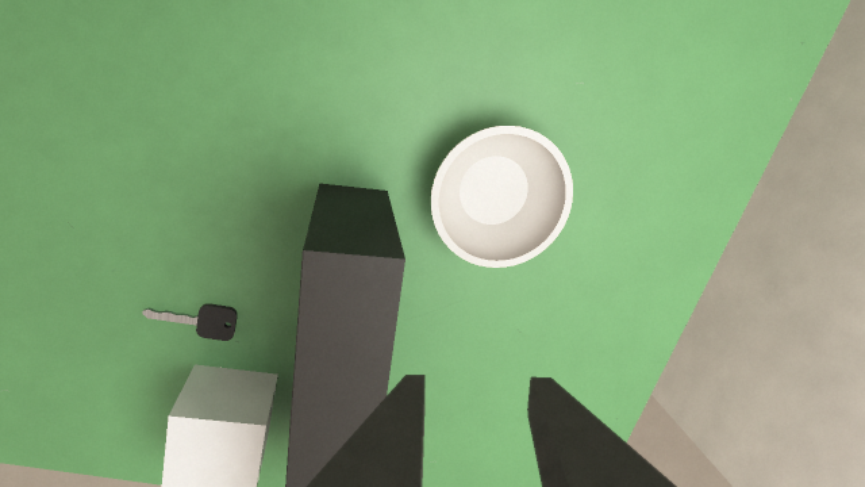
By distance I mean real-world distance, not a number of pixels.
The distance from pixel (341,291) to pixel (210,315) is 15.3 cm.
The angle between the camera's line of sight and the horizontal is 69 degrees.
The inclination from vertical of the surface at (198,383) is 0 degrees.
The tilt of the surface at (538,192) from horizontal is 38 degrees.
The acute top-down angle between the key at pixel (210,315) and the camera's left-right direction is 14 degrees.
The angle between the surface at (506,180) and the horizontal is 0 degrees.
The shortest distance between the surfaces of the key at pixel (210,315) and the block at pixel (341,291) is 4.3 cm.
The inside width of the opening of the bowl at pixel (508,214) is 7.5 cm.
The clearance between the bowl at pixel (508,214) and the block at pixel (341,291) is 2.3 cm.
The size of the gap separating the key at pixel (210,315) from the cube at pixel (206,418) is 2.2 cm.
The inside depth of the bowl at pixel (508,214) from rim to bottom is 2.1 cm.
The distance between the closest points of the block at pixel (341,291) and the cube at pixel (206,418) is 1.7 cm.
